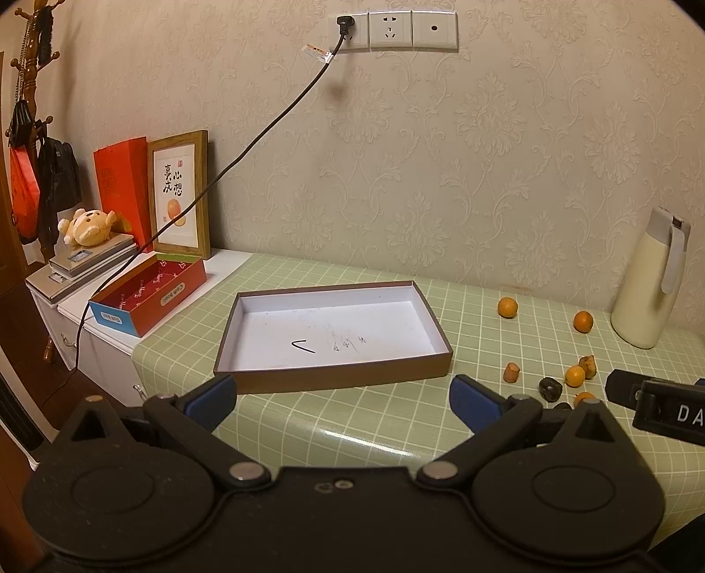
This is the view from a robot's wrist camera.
The difference in camera distance, the spot at (343, 317) minus the spot at (394, 444), is 23 centimetres.
The difference in camera distance, the spot at (545, 301) minus the spot at (238, 344), is 9 centimetres.
The segment joining the spot at (165, 123) and the spot at (426, 247) has a length of 83 centimetres.
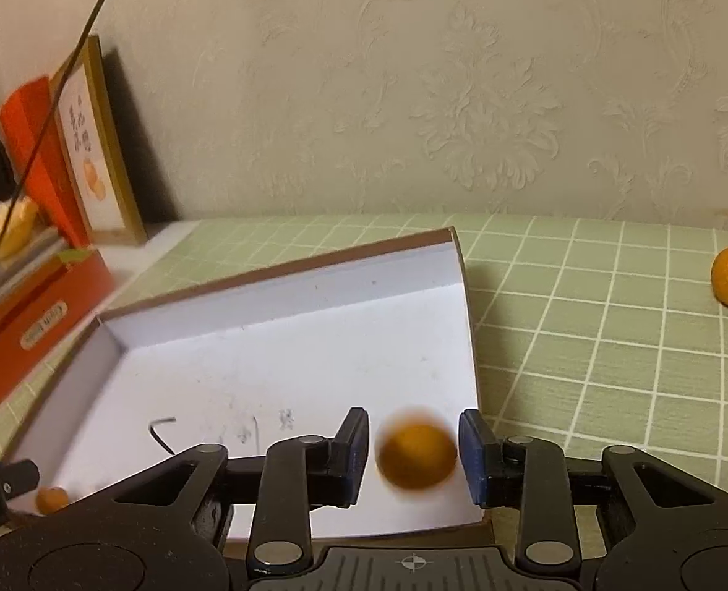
The segment joining the spot at (75, 361) and the spot at (601, 329) has a length of 41 centimetres.
